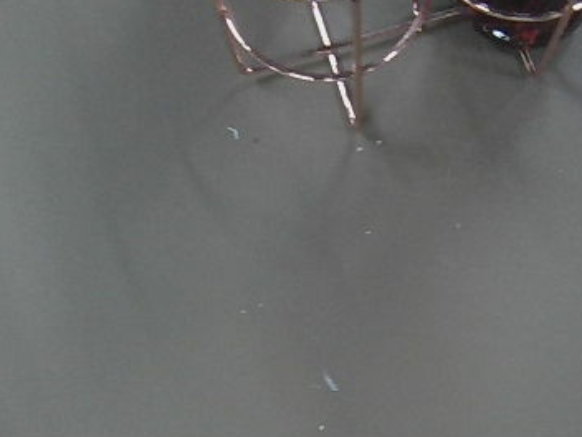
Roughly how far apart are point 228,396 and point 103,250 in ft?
0.300

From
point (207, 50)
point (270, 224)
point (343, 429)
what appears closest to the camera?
point (343, 429)

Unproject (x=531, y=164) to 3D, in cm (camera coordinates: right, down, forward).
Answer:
(11.2, -2.5, 35.9)

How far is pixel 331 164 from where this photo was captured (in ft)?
1.207

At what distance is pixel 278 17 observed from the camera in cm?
39.2

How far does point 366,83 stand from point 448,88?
40 mm

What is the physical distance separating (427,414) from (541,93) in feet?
0.530

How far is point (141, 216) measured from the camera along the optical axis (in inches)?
14.57

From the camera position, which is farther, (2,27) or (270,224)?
(2,27)

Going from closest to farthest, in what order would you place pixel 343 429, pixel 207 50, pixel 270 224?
pixel 343 429, pixel 270 224, pixel 207 50

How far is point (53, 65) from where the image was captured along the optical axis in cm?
39.6

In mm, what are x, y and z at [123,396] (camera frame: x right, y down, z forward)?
(-76, 81, 347)

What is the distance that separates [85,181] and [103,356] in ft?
0.280

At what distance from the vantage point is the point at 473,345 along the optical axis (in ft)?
1.109

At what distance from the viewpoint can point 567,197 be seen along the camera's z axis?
13.88 inches

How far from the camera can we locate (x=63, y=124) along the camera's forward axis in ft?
1.269

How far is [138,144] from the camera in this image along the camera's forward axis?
0.380m

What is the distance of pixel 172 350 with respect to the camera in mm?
351

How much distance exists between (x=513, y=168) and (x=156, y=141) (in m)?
0.170

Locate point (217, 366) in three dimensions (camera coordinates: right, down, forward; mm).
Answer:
(-33, 67, 347)

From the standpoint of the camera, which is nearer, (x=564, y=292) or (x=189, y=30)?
(x=564, y=292)

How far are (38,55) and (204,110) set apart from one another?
0.293 ft
